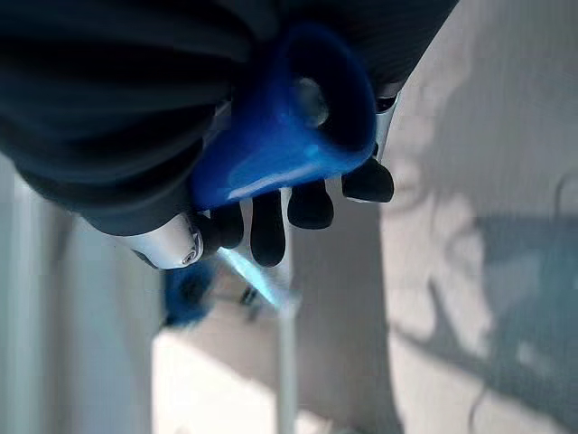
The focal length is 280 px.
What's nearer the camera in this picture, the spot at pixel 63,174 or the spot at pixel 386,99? The spot at pixel 63,174, it seems.
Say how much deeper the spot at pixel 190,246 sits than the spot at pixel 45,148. Estimated 2.3 inches.
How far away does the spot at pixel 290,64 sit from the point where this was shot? The depth is 2.6 inches.
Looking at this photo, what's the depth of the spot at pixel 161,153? The depth is 2.4 inches.
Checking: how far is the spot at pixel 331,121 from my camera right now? I'd say 3.0 inches.
